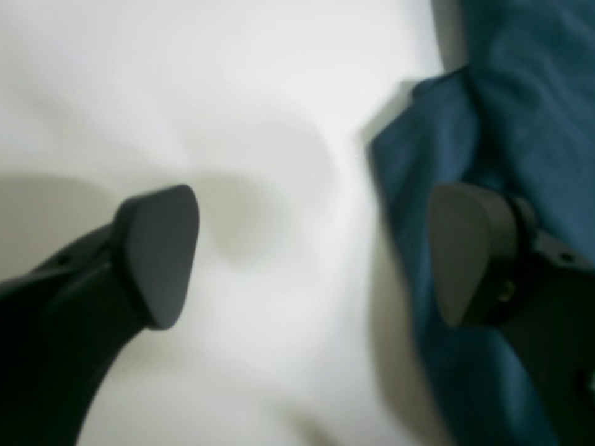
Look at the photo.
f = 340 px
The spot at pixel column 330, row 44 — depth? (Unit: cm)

about 17 centimetres

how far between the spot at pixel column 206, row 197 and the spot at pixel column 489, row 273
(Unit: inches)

about 5 inches

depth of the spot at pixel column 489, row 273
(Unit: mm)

about 69 millimetres

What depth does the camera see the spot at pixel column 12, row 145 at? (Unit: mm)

about 162 millimetres

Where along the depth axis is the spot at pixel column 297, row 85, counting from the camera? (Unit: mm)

about 166 millimetres

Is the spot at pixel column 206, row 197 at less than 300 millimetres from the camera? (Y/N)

Y

